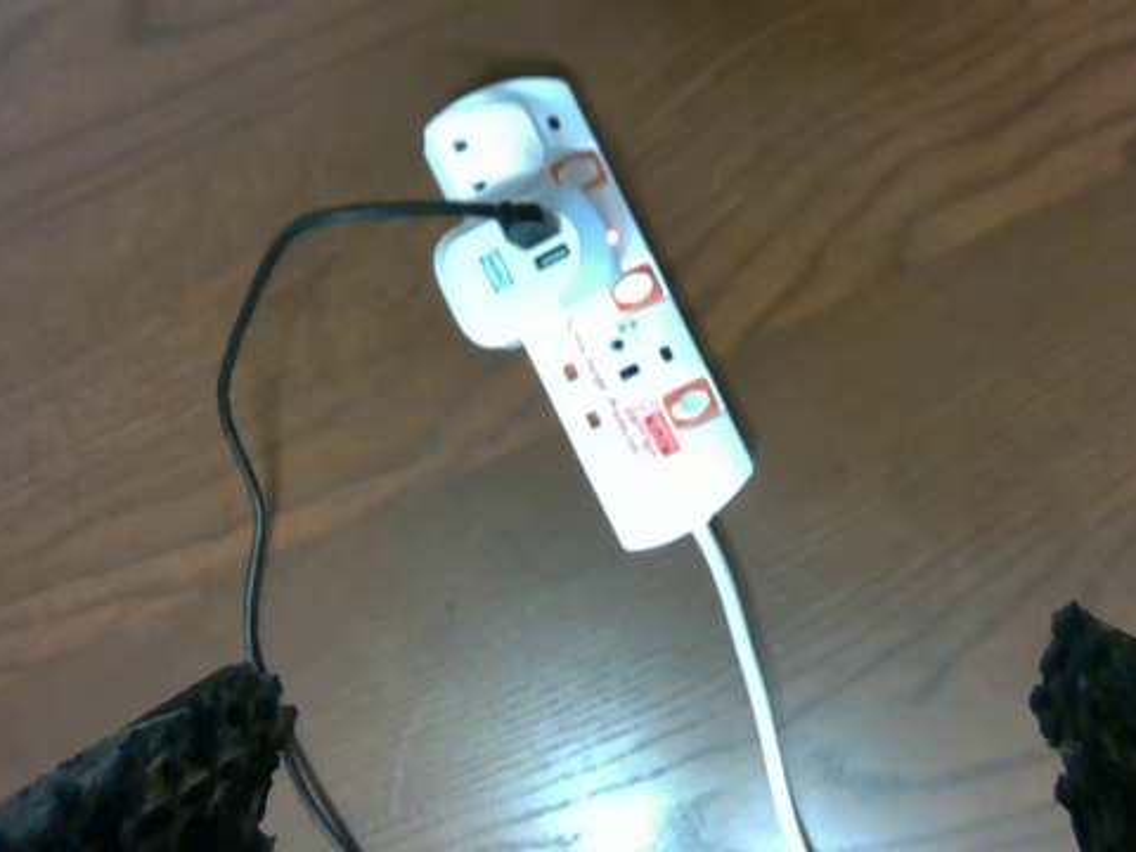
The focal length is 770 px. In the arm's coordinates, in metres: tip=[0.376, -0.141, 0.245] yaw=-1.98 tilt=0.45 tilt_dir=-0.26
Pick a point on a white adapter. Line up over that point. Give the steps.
White adapter: at (564, 292)
Going straight down, the gripper lands at: (668, 515)
Error right in the image: about -0.040 m
Error up in the image: about 0.086 m
Image right, in the arm's axes = (cos(yaw), sin(yaw)) = (cos(-1.98), sin(-1.98)) = (-0.398, -0.917)
Image up, in the arm's axes = (-sin(yaw), cos(yaw)) = (0.917, -0.398)
Move = error right * image right + error up * image up = -0.040 * (-0.398, -0.917) + 0.086 * (0.917, -0.398) = (0.095, 0.002) m
Goal = tip + move = (0.376, -0.141) + (0.095, 0.002) = (0.471, -0.139) m
Distance to move = sqrt(0.095^2 + 0.002^2) = 0.095 m
Lined up before moving (within 0.02 m)? 0.095 >= 0.02, so no
